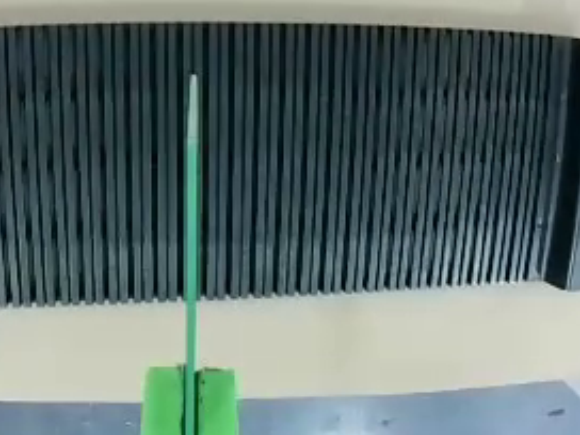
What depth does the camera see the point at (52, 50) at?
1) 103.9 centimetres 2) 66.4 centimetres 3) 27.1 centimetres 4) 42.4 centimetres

4)

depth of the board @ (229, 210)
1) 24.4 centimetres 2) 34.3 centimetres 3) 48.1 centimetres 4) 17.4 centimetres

3)

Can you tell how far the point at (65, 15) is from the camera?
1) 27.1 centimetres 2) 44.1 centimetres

2)

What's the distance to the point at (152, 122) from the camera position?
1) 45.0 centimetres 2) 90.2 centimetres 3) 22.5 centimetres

1)

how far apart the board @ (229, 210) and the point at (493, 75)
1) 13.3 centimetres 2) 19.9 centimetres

2)

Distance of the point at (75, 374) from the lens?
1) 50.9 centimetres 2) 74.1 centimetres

1)

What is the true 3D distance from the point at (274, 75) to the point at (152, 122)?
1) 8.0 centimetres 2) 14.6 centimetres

1)

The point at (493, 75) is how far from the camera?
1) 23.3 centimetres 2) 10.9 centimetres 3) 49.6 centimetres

3)

